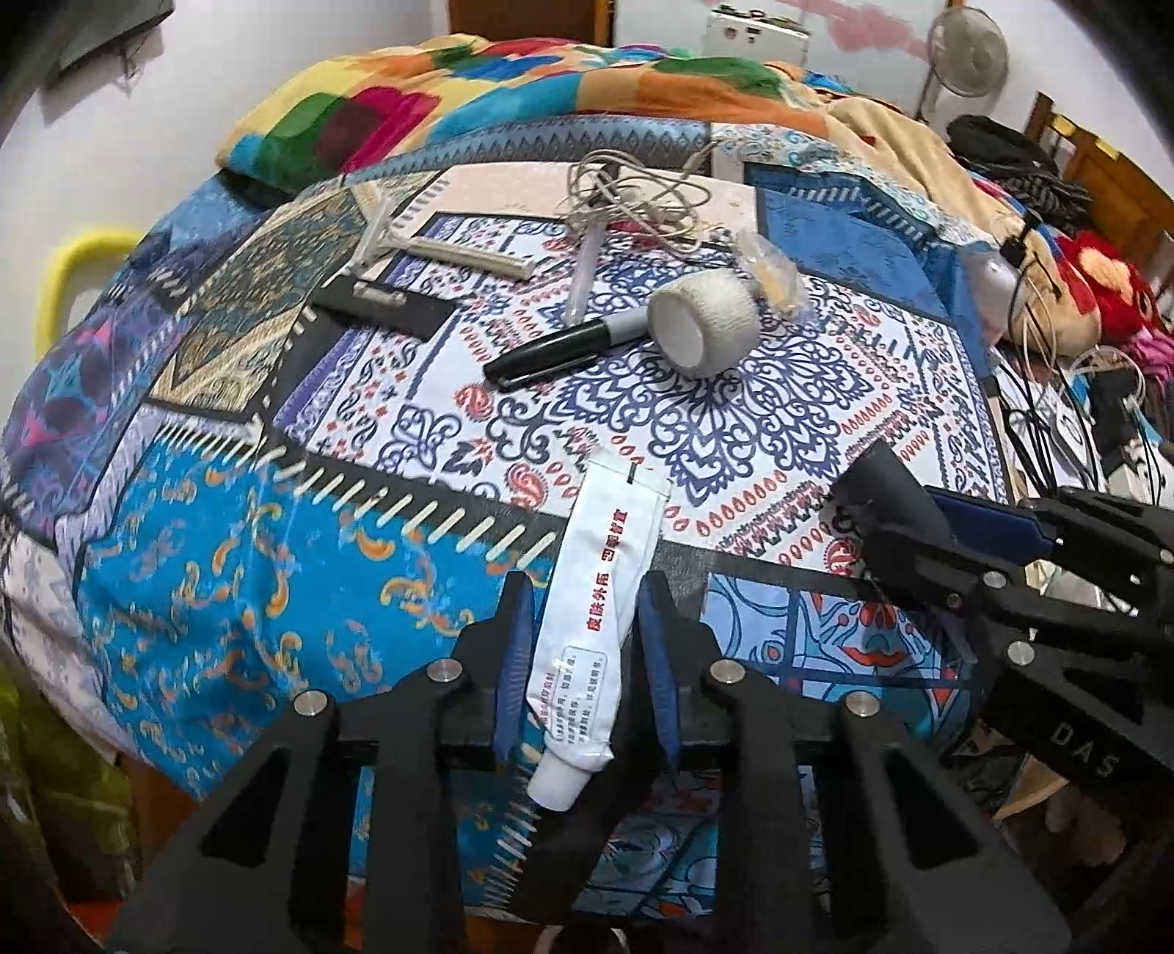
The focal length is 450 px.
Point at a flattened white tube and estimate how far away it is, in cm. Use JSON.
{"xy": [594, 610], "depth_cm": 11.3}
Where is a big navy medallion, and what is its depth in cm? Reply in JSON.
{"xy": [704, 412], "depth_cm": 15.8}
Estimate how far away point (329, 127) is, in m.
0.364
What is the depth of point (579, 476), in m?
0.144
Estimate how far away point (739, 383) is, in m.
0.164
